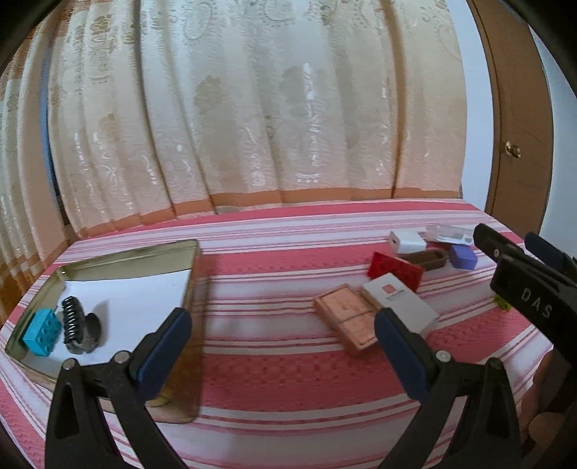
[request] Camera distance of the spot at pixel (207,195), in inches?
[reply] 17.6 inches.
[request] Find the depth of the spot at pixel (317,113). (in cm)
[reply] 37.1 centimeters.
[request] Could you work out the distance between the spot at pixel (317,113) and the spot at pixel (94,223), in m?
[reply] 0.617 meters.
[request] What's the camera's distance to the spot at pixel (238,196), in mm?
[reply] 463 millimeters.
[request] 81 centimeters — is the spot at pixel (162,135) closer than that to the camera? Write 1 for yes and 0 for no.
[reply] 1
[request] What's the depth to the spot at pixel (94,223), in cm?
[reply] 43.7 centimeters.
